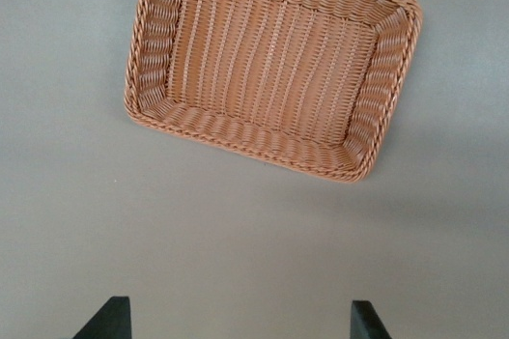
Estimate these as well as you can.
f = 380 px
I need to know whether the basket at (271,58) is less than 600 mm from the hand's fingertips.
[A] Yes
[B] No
[A] Yes
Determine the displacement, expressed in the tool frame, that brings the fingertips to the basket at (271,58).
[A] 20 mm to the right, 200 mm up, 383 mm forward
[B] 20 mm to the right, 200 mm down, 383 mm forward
[A] 20 mm to the right, 200 mm up, 383 mm forward
